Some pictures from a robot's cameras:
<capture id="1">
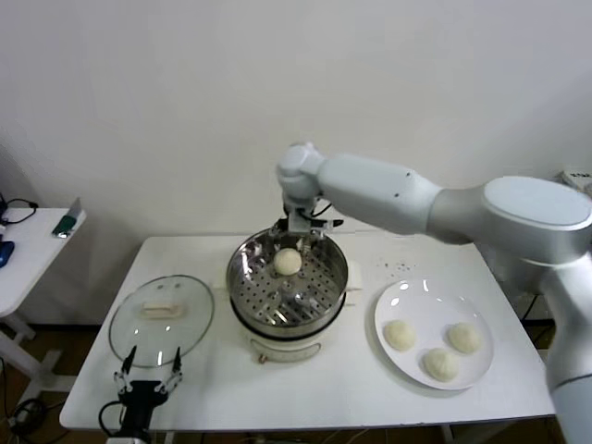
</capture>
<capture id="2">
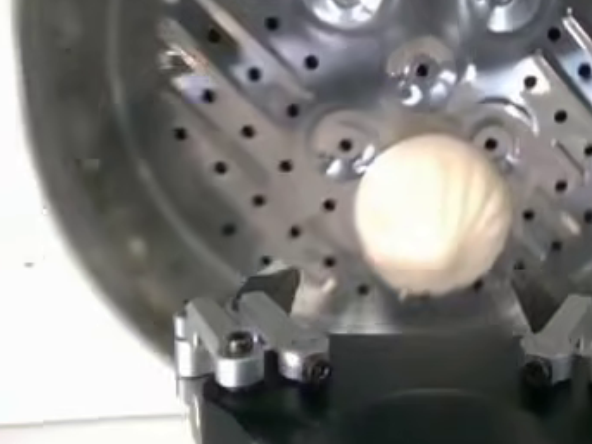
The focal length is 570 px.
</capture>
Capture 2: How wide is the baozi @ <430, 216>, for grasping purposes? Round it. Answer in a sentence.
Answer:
It measures about 7cm.
